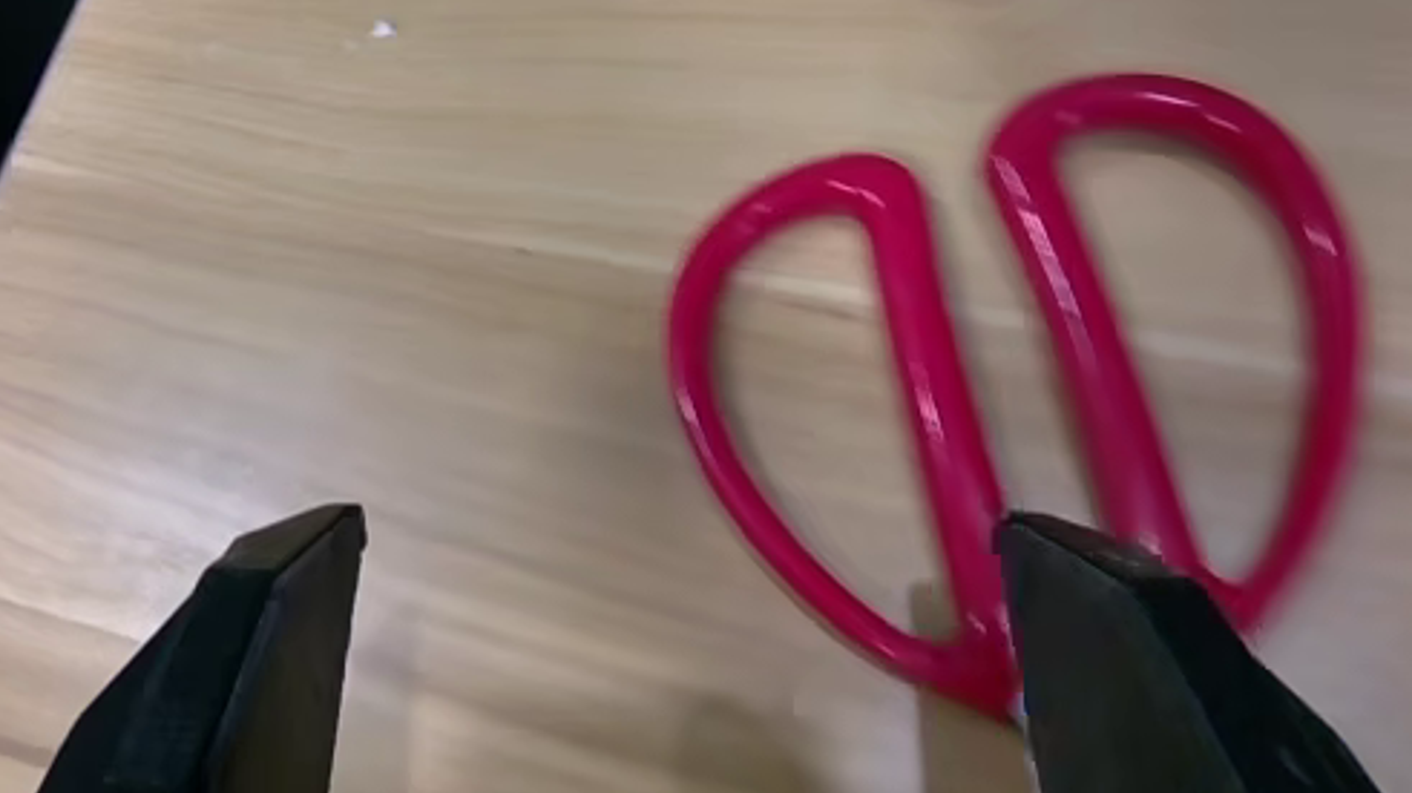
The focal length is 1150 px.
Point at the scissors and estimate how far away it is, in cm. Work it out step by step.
Position in the image: (869, 191)
Opposite edges: (1123, 76), (1293, 580)
Span in pixels = sqrt((1293 - 1123)**2 + (580 - 76)**2) = 532 px
Actual span ~ 7.4 cm
Depth = focal length * actual span / span in pixels = 1150 * 7.4 / 532 = 16.0 cm
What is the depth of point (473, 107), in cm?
19.2
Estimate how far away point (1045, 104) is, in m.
0.164
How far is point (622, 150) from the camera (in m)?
0.182
